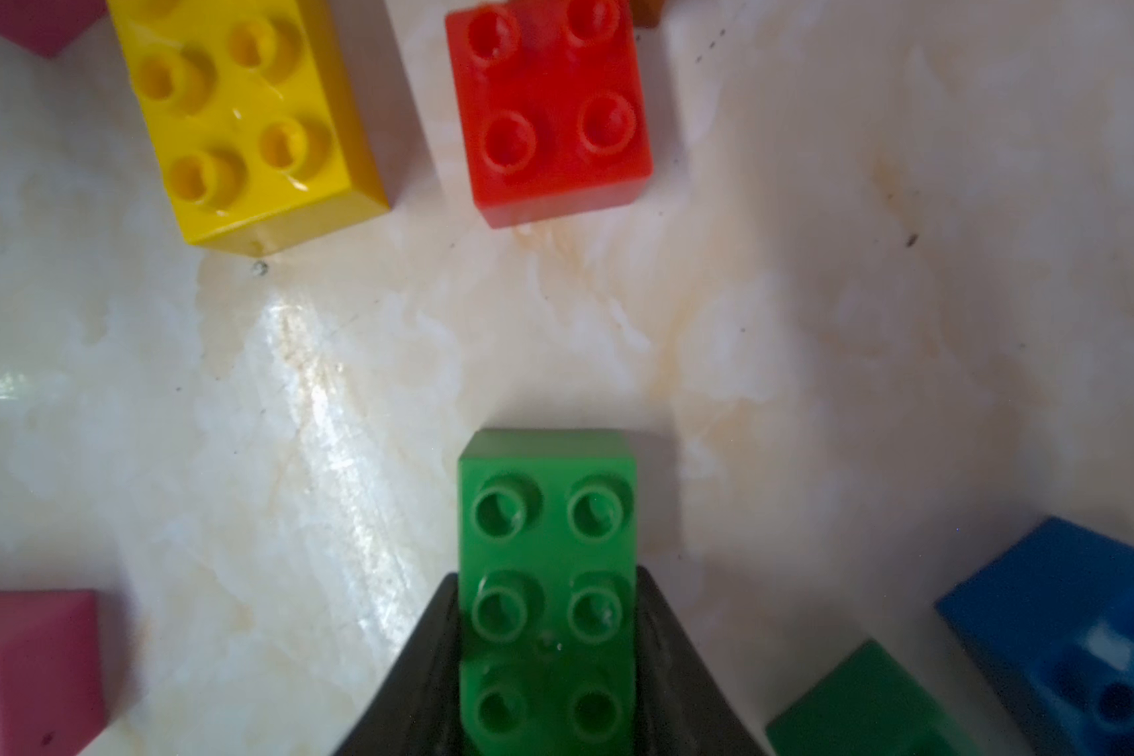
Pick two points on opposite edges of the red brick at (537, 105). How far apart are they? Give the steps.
Real span ≈ 3.2 cm
Endpoints: (460, 118), (641, 89)
Apparent span = √((641 - 460)² + (118 - 89)²) = 183 px
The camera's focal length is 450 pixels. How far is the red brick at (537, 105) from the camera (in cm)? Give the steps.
Distance = focal length × real span / apparent span = 450 × 3.2 / 183 = 7.9 cm
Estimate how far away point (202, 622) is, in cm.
10.0
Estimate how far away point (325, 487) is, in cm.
9.9
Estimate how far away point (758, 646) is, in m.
0.100
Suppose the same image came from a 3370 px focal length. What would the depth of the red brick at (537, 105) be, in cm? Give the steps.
Distance = focal length × real span / apparent span = 3370 × 3.2 / 183 = 58.9 cm
